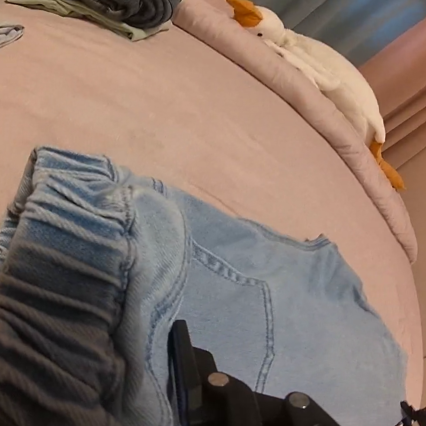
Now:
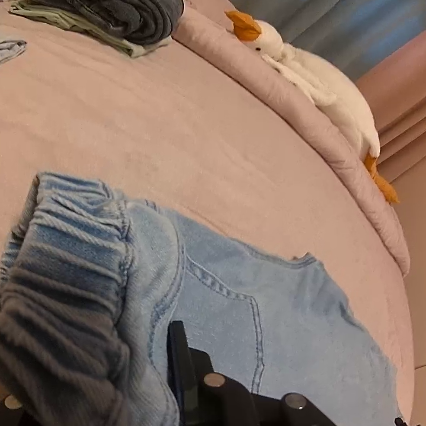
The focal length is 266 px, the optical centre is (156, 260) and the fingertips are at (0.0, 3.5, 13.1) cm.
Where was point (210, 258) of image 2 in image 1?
[218, 242]
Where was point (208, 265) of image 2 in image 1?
[216, 249]
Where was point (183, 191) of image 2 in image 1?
[190, 169]
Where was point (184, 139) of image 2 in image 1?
[188, 118]
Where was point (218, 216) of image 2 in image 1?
[228, 195]
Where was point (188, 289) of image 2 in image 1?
[193, 277]
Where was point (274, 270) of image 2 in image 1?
[288, 252]
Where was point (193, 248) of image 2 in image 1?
[200, 231]
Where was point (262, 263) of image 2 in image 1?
[275, 244]
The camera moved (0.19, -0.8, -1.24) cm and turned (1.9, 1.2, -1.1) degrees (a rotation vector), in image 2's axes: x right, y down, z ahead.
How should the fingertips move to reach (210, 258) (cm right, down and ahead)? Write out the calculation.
Match in image 1: (218, 242)
Lens distortion: small
With the camera's turn undone = (218, 242) rotated by (-1.9, -1.2, 1.1) degrees = (212, 252)
Parallax in y = 252 − 258 = -6 px, too small to triangulate
Estimated depth ≈ 19.5 cm
Right of the camera = (x − centre x) × depth ÷ focal length = (210 − 156) × 19.5 ÷ 266 = 4.0 cm
Down from the camera = (y − centre y) × depth ÷ focal length = (258 − 260) × 19.5 ÷ 266 = -0.1 cm
From the fingertips = (right, down, depth) − fingertips = (4.0, -0.1, 19.5) − (0.0, 3.5, 13.1) = (4.0, -3.6, 6.4) cm
Is that point where the fingertips would close? no
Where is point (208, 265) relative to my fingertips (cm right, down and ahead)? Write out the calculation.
Match in image 1: (216, 249)
Lens distortion: small
With the camera's turn undone = (216, 249) rotated by (-1.9, -1.2, 1.1) degrees = (210, 259)
Parallax in y = 259 − 265 = -6 px, too small to triangulate
Estimated depth ≈ 19.2 cm
Right of the camera = (x − centre x) × depth ÷ focal length = (208 − 156) × 19.2 ÷ 266 = 3.8 cm
Down from the camera = (y − centre y) × depth ÷ focal length = (265 − 260) × 19.2 ÷ 266 = 0.4 cm
From the fingertips = (right, down, depth) − fingertips = (3.8, 0.4, 19.2) − (0.0, 3.5, 13.1) = (3.8, -3.1, 6.1) cm
Is that point where the fingertips would close? no
